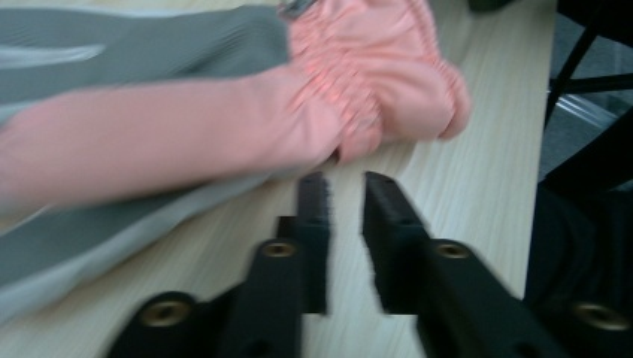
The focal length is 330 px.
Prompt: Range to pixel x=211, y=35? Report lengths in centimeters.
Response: 14.7

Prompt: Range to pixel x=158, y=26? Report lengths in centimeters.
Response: 15.5

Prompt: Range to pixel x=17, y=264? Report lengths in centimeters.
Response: 11.6

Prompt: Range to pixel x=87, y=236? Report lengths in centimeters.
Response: 10.0

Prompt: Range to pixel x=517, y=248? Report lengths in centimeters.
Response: 16.4

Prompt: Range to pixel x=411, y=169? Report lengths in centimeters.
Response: 16.8

